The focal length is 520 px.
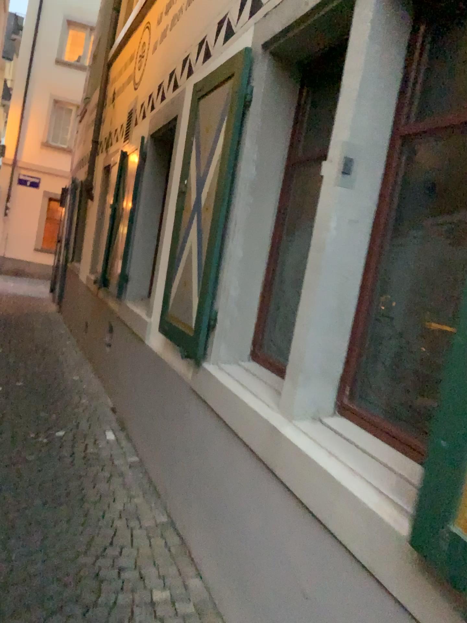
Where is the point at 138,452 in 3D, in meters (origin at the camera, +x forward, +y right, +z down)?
(3.50, -0.63, 1.00)

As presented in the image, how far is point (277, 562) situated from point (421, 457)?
1.99 ft

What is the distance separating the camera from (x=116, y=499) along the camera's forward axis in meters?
2.84

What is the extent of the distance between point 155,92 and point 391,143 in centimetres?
344

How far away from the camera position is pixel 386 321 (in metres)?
1.79

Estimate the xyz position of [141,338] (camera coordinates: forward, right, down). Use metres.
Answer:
(3.94, -0.69, 0.25)

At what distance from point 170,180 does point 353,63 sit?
2.08 m

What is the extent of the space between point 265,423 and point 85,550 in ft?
3.68

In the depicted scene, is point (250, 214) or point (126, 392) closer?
point (250, 214)

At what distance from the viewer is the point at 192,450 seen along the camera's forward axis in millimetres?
2586

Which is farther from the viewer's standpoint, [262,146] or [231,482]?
[262,146]

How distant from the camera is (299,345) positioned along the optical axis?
179 cm

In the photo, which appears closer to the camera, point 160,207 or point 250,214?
point 250,214

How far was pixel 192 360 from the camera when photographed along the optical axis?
8.85 ft

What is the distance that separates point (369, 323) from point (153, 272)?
286cm

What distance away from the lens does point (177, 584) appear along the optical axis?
217 centimetres

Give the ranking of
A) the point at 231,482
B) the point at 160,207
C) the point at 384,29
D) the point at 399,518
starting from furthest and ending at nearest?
the point at 160,207
the point at 231,482
the point at 384,29
the point at 399,518

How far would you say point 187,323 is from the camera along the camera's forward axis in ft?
9.36

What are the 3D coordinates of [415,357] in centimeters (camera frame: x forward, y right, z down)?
(163, 57, 17)

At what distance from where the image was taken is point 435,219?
1.63 meters

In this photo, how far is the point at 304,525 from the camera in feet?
5.10

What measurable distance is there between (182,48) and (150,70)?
3.20ft

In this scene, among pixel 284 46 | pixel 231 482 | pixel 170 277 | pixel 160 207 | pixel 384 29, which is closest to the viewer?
pixel 384 29
